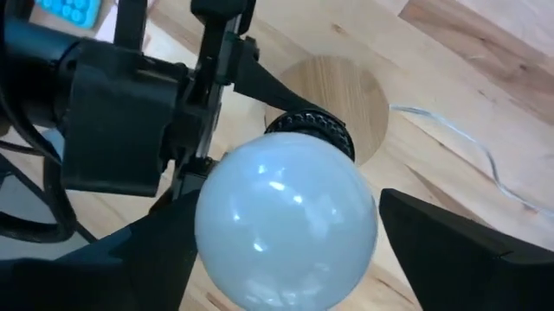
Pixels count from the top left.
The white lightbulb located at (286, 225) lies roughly 1.1in from the fingertips.
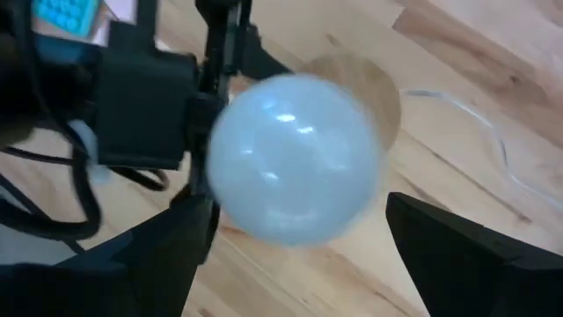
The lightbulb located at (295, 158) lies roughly 1.0in from the fingertips.
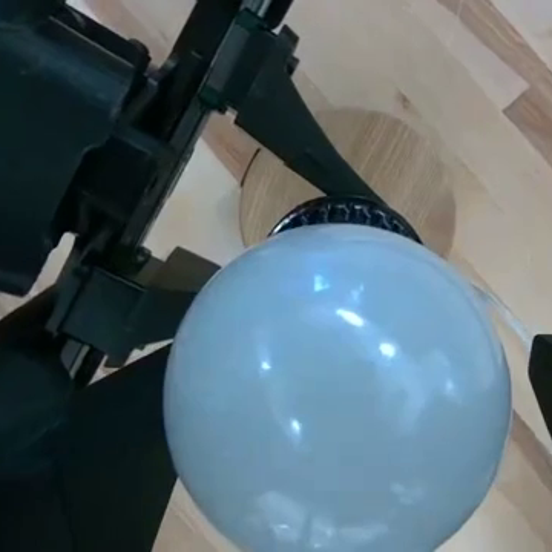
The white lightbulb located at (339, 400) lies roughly 1.3in from the fingertips.
